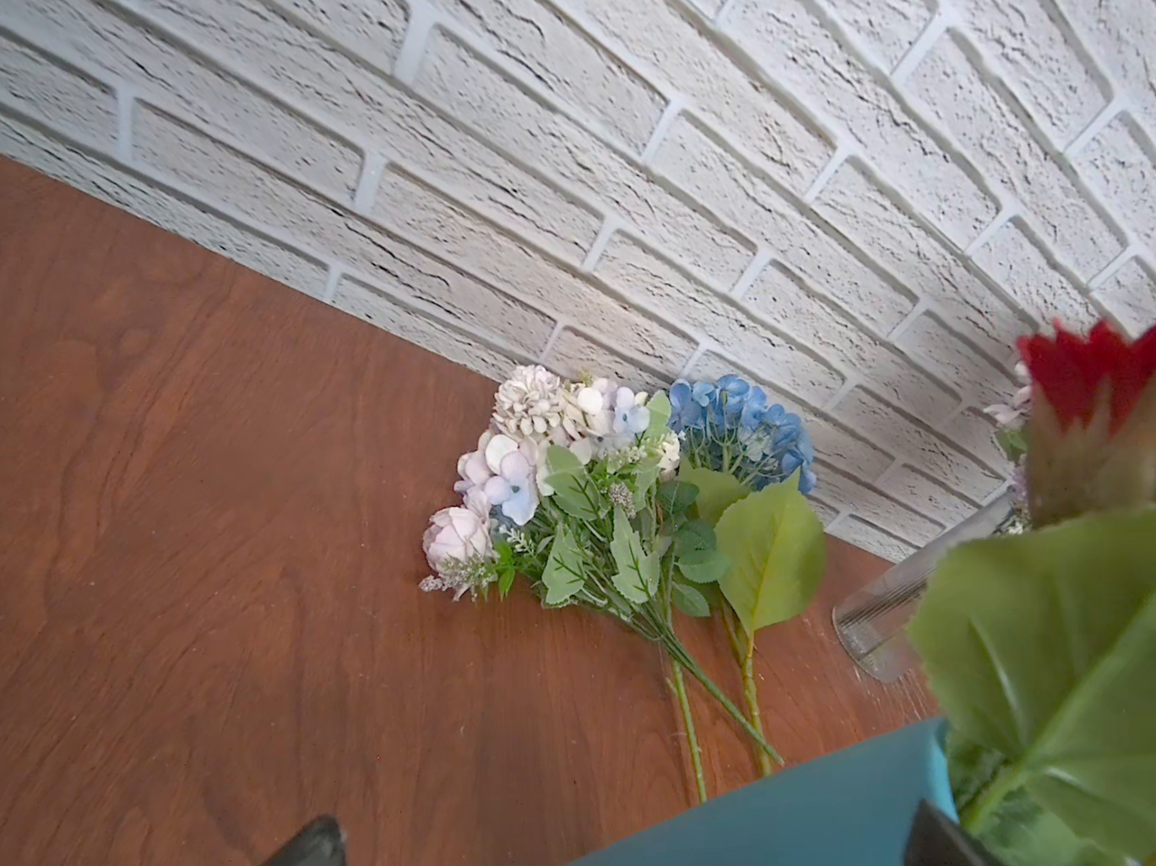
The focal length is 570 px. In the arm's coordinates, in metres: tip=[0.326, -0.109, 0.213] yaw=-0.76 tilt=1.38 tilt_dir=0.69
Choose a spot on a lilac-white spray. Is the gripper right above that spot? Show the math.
Lilac-white spray: at (560, 476)
Going straight down, the gripper lands: below the image
Gap right in the image ≈ 0.024 m
Gap up in the image ≈ 0.246 m
Image right, in the arm's axes = (cos(yaw), sin(yaw)) = (cos(-0.76), sin(-0.76)) = (0.725, -0.689)
Image up, in the arm's axes = (-sin(yaw), cos(yaw)) = (0.689, 0.725)
Move = gap right × image right + gap up × image up = 0.024 × (0.725, -0.689) + 0.246 × (0.689, 0.725) = (0.187, 0.162) m
Target = tip + move = (0.326, -0.109) + (0.187, 0.162) = (0.513, 0.053) m
Distance to move = √(0.187² + 0.162²) = 0.247 m
Lined up (within 0.02 m)? 0.247 ≥ 0.02, so no
